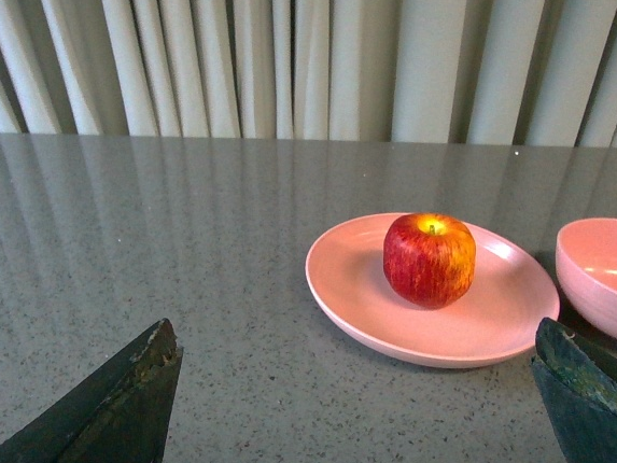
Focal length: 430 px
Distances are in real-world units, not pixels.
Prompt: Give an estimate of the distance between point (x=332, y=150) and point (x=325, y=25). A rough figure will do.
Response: Around 18 centimetres

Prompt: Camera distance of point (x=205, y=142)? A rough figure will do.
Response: Around 71 centimetres

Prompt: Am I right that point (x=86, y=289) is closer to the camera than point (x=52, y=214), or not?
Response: Yes

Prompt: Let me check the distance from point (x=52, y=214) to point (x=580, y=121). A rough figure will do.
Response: Around 78 centimetres

